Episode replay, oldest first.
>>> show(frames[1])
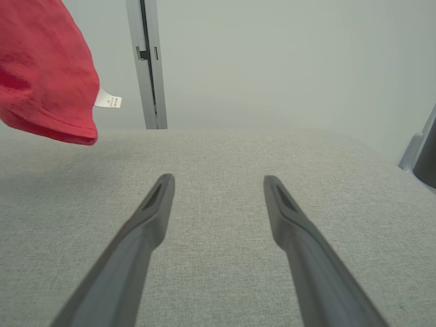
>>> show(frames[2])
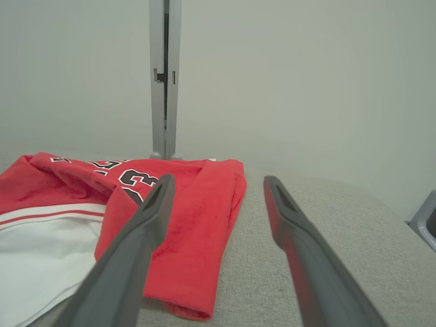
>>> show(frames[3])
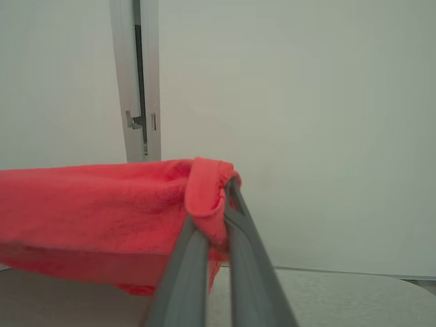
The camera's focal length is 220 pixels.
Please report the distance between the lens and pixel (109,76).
approximately 0.431 metres
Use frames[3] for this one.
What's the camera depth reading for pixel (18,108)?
approximately 0.456 metres
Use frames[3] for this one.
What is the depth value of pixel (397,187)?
approximately 0.551 metres
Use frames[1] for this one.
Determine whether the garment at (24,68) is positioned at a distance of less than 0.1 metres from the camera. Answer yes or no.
no
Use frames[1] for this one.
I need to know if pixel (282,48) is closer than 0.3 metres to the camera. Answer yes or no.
no
